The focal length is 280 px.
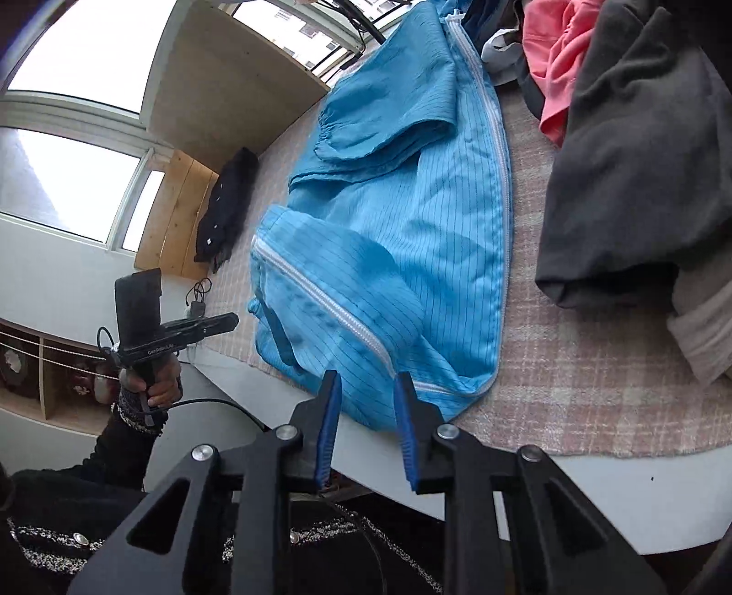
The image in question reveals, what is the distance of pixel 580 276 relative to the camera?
10.3 cm

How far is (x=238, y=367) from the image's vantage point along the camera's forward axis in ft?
1.509

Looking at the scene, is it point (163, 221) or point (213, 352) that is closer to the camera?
point (213, 352)

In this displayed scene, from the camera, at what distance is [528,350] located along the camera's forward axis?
15.2 cm

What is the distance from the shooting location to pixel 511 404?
0.151 m

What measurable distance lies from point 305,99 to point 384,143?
0.425m

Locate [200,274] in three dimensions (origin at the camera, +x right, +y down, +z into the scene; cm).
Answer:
(-55.9, -10.3, 82.3)

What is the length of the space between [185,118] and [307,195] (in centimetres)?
63.7

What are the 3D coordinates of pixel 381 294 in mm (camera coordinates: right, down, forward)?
(8, -7, 165)

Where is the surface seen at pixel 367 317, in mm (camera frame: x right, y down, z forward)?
(0, 7, 157)

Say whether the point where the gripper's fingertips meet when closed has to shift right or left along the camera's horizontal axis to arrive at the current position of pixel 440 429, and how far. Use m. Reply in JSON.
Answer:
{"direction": "right", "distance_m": 0.021}

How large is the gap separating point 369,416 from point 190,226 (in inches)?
36.62

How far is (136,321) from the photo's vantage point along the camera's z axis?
245 mm

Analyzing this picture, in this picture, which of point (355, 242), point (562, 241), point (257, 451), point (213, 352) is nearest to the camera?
point (257, 451)

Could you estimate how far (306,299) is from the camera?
0.545ft

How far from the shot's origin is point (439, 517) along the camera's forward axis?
0.164m

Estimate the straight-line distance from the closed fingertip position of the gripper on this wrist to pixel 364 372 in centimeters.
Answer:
3.6

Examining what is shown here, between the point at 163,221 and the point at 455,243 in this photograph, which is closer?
the point at 455,243

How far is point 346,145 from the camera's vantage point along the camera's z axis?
308 mm

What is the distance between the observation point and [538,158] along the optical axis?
6.39 inches

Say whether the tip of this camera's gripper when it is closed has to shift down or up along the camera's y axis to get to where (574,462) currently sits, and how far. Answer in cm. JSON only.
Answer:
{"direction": "down", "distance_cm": 5.5}

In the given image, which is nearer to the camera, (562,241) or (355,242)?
(562,241)

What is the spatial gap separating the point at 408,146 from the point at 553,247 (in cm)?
17.6

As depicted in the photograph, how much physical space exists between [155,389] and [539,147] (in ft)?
1.587

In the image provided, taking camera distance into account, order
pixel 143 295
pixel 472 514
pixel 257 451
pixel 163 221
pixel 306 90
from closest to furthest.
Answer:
1. pixel 472 514
2. pixel 257 451
3. pixel 143 295
4. pixel 306 90
5. pixel 163 221

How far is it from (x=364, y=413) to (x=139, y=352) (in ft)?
0.868

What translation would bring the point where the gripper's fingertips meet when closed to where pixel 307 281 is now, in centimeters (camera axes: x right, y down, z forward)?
(-3.6, -5.1, 3.3)
